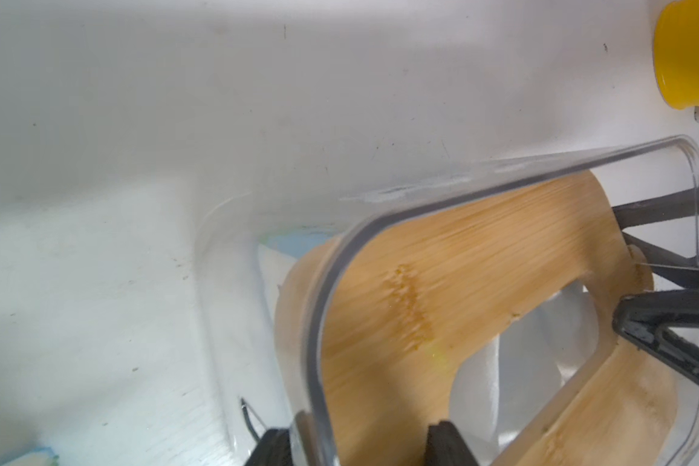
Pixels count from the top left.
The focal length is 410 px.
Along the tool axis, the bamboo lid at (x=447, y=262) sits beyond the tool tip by 33 mm.
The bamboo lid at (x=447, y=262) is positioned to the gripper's right.
